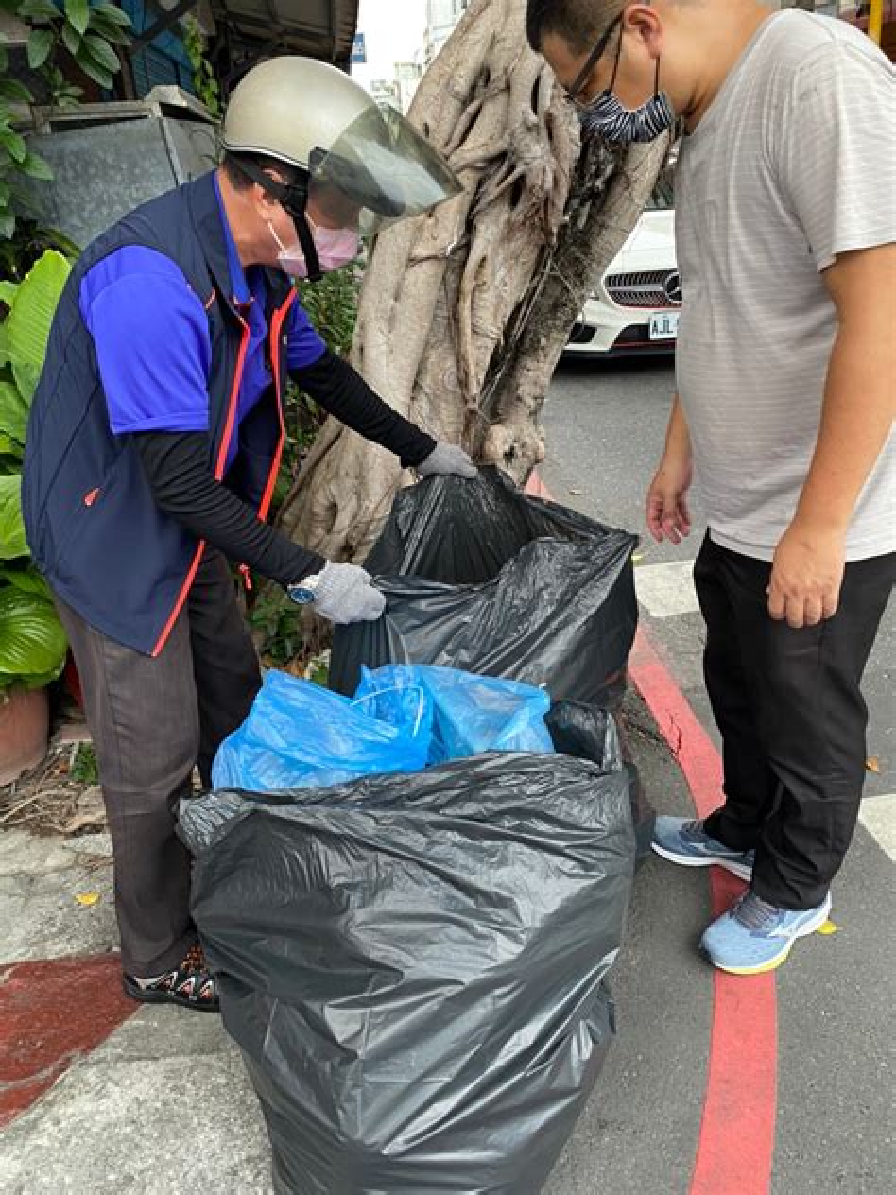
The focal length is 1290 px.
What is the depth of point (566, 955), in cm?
177.2
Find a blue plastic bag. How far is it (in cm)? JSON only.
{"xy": [324, 736], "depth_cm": 193.6}
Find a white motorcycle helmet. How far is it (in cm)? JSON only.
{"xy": [333, 146], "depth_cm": 191.4}
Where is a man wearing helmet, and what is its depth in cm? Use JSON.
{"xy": [205, 452], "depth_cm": 195.0}
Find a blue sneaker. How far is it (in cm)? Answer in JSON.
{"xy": [758, 935], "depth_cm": 242.0}
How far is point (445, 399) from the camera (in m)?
3.304
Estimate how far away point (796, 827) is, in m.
2.260
